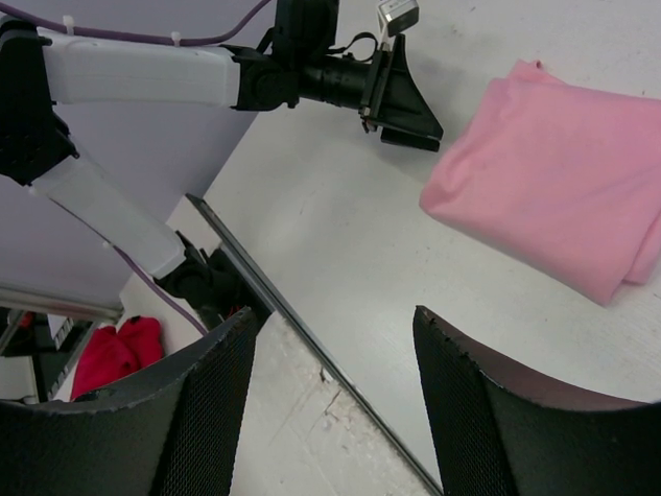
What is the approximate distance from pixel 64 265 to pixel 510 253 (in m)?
0.80

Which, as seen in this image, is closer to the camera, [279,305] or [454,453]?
[454,453]

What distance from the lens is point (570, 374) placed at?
37.1 centimetres

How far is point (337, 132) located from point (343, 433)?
0.44 metres

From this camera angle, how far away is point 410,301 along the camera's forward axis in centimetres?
49.3

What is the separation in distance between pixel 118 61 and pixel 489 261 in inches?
16.75

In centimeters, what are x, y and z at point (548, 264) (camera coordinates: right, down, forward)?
(21.2, 1.6, 39.2)

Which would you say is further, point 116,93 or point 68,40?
point 116,93

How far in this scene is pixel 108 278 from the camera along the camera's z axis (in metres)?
0.86

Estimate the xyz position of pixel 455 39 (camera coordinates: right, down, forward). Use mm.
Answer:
(176, -294, 573)

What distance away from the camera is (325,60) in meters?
0.49

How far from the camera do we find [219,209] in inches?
31.20

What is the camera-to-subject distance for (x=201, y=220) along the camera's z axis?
79.8 centimetres

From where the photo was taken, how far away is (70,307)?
808mm

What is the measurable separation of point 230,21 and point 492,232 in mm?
603

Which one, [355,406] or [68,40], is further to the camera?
[355,406]

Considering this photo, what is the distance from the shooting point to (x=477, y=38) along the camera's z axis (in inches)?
21.68

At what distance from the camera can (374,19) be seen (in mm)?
691

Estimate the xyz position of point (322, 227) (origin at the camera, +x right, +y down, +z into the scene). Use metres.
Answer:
(-0.012, -0.031, 0.616)

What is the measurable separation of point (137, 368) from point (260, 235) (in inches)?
11.91

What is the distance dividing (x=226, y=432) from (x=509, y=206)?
0.39m

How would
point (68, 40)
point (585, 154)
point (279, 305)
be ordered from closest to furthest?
point (68, 40), point (585, 154), point (279, 305)

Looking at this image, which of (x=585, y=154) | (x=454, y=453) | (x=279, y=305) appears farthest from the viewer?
(x=279, y=305)
